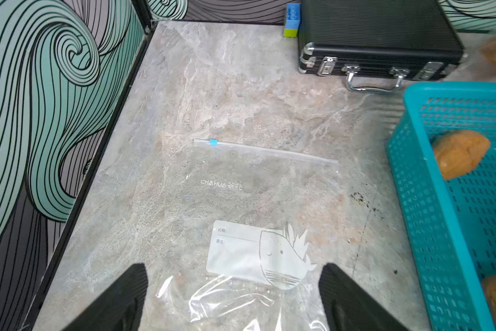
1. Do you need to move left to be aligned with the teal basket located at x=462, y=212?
No
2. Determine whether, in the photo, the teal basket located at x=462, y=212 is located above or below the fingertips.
Above
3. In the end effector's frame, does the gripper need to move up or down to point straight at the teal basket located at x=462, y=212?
Down
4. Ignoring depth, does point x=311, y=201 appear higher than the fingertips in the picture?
Yes
